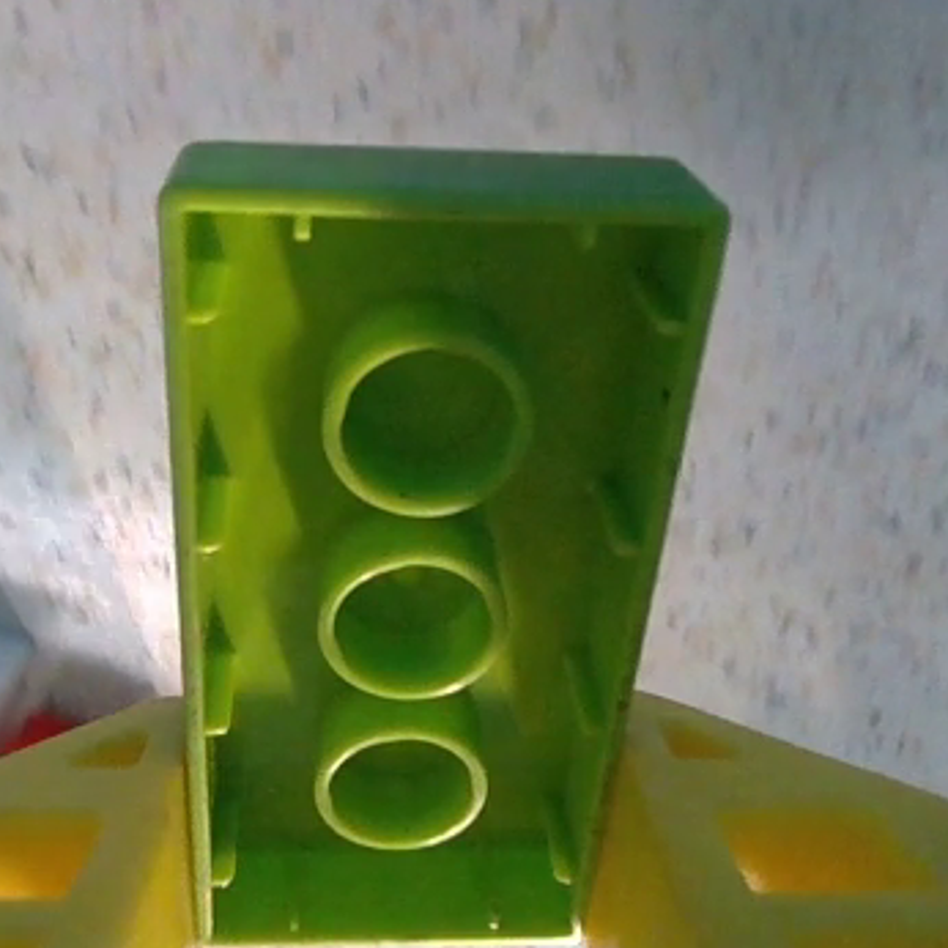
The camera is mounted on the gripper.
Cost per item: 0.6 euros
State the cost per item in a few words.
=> 0.6 euros
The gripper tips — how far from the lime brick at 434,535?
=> 0.028 m
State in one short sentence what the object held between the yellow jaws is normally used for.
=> It is used for building things by snapping it together with other toy bricks.
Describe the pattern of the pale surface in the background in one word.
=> Speckled
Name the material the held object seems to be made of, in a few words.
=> Smooth molded plastic
